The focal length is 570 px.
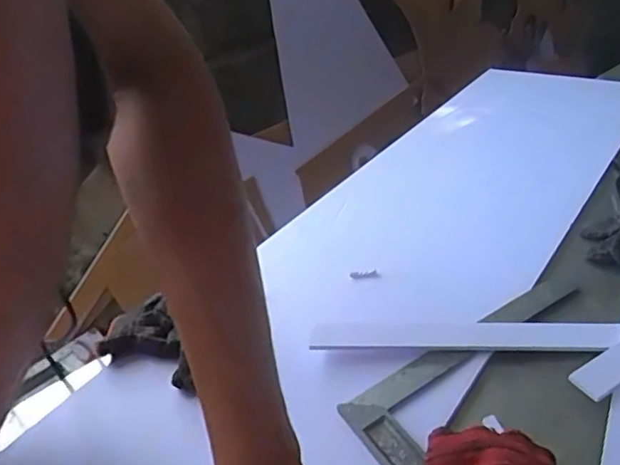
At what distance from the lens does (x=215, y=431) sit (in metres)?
0.304

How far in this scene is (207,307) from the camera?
331 mm

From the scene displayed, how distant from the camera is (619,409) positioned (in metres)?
0.387

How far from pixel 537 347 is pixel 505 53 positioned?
42.07 inches

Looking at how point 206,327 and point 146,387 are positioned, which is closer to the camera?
point 206,327

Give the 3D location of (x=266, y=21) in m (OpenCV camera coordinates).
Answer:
(-0.083, -0.420, 1.156)

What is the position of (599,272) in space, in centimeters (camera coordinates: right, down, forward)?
(26.9, 3.8, 50.0)

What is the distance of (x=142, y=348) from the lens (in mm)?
517

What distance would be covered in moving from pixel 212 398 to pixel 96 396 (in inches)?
8.80

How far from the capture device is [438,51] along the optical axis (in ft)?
4.657

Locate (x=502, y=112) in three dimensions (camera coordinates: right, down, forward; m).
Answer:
(0.295, -0.184, 0.839)

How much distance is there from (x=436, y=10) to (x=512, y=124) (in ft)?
2.111

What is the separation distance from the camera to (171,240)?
1.085ft

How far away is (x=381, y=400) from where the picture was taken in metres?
0.429

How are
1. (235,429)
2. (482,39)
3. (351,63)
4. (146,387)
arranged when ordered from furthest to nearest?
(351,63)
(482,39)
(146,387)
(235,429)

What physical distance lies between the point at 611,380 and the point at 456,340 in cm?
12.1

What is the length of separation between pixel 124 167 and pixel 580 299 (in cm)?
38.2

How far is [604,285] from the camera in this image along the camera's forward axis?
0.482m

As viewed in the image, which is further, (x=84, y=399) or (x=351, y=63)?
(x=351, y=63)

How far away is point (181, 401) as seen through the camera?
1.576 ft

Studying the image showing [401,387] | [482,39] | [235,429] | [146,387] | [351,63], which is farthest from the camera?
[351,63]

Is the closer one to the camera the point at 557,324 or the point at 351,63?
the point at 557,324

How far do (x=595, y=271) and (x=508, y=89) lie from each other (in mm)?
458
